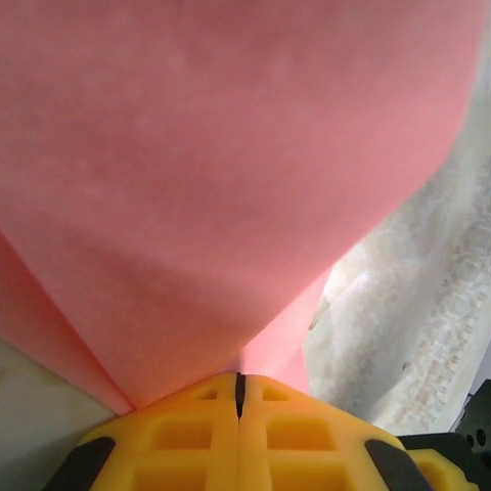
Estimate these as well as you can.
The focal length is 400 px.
The pink paper near x=177, y=159 lies roughly 2.3 inches from the fingertips.
